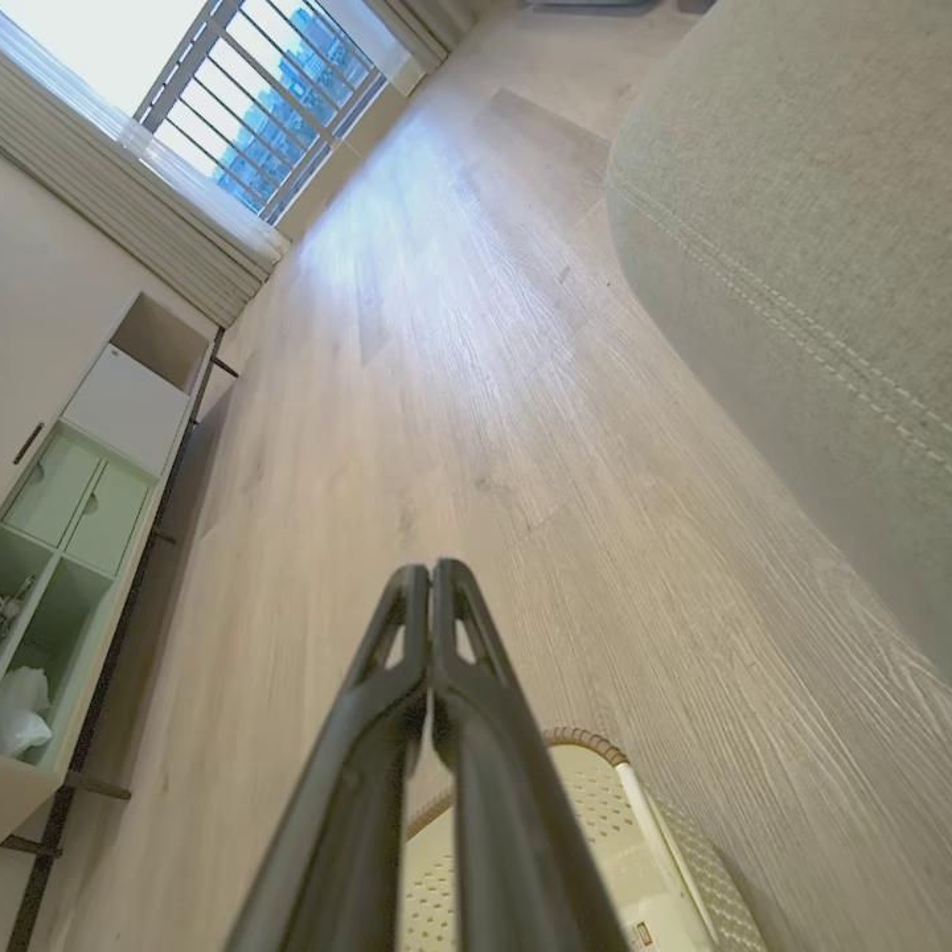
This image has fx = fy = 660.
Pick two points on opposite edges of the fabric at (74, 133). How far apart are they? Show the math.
Real size ≈ 52.6 cm
Endpoints: (39, 180), (101, 99)
Apparent size = sqrt((101 - 39)^2 + (180 - 99)^2) = 102 px
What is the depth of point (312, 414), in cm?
179.1
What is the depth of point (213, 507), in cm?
205.9
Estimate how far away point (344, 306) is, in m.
2.16
